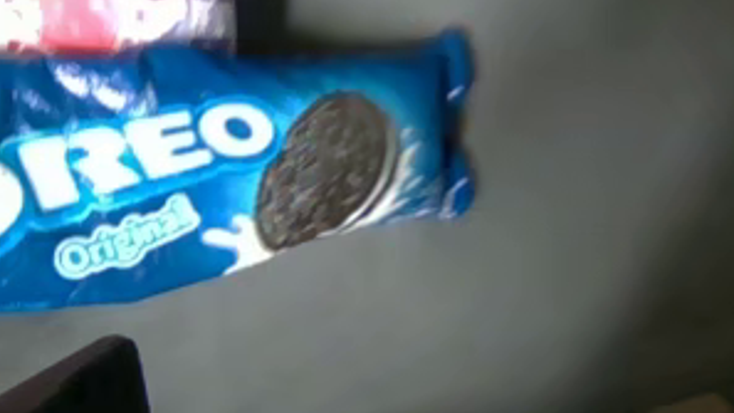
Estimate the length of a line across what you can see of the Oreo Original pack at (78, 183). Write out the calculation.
Physical size ≈ 5.5 cm
Edges: (72, 63), (85, 303)
Apparent size = √((85 − 72)² + (303 − 63)²) = 240 px
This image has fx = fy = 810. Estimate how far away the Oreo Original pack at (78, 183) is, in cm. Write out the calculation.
Distance from the camera = focal length × physical size / apparent size = 810 × 5.5 / 240 = 18.6 cm
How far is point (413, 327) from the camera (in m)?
0.27
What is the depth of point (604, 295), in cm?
27.9
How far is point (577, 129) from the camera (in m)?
0.28
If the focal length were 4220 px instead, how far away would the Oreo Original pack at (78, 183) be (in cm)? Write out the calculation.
Distance from the camera = focal length × physical size / apparent size = 4220 × 5.5 / 240 = 96.7 cm
